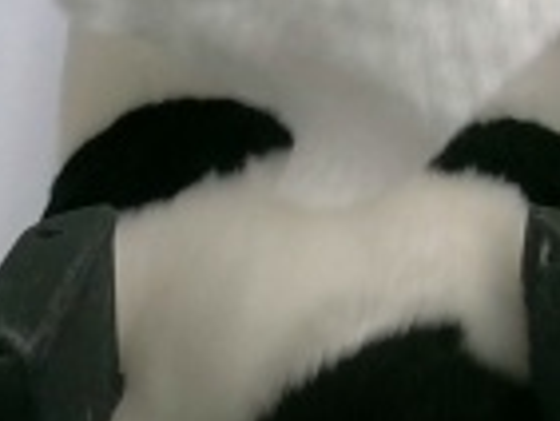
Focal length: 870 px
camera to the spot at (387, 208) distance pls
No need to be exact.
about 129 millimetres
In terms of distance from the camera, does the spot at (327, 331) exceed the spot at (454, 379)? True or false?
true
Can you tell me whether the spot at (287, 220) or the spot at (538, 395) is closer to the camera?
the spot at (538, 395)
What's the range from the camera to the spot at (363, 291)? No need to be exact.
about 123 millimetres
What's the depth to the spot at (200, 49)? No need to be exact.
about 134 millimetres
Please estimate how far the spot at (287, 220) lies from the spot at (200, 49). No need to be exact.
about 30 millimetres
